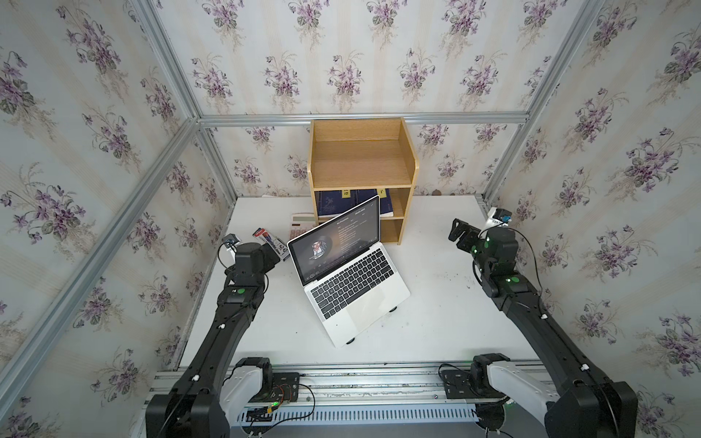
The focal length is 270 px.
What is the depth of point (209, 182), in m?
1.082
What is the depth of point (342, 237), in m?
0.788
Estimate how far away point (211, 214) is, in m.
1.104
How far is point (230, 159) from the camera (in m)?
1.119
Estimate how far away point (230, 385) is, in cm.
55.2
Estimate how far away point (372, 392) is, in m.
0.741
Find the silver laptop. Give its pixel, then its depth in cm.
(342, 264), 86.4 cm
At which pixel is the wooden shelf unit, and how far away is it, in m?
(379, 155), 0.915 m
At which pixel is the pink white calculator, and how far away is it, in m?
(300, 222), 1.098 m
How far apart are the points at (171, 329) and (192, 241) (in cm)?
29.6
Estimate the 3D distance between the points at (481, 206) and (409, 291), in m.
0.589
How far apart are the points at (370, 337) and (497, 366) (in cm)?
35.5
